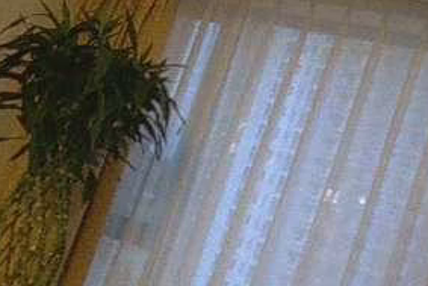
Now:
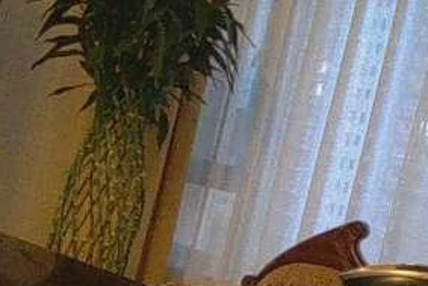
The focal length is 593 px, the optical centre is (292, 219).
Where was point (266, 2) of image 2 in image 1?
[198, 79]
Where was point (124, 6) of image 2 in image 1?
[70, 74]
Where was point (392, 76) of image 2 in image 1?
[304, 161]
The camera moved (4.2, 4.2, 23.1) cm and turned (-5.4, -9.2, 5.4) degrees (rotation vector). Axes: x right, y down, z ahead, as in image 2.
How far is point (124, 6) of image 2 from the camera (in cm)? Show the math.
In image 1: (70, 74)
Lens distortion: small
Corrected for the turn = (70, 74) rotated by (5.4, 9.2, -5.4) degrees = (154, 39)
Parallax in y = 39 - 6 = 33 px
Pixels from centre = 39 - 219 = -180 px
Depth = (focal length · move down - pixels from centre · move ahead) / parallax = (593 · 4.2 - (-180) · 23.1) / 33 = (2490.6 - (-4158)) / 33 = 6648.6 / 33 = 201.5 cm
